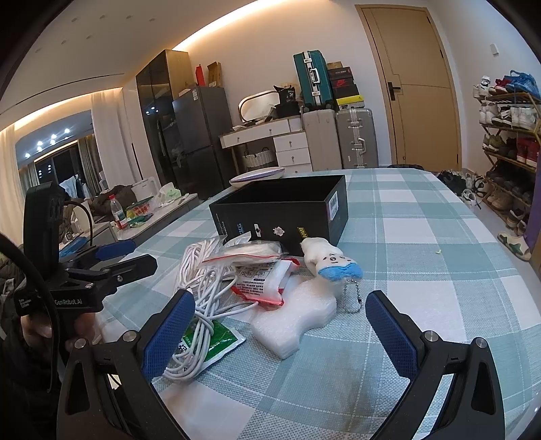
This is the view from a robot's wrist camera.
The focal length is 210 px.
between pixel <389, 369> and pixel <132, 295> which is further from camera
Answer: pixel <132, 295>
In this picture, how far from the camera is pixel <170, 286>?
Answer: Somewhere near 256 mm.
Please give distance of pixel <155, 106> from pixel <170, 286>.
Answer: Straight line: 3213 mm.
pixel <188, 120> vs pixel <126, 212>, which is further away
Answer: Pixel <188, 120> is farther.
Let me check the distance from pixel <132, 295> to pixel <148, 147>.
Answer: About 3342 mm, straight-line.
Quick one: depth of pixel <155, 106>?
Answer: Its depth is about 2183 mm.
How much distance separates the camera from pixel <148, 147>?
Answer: Approximately 2585 mm.
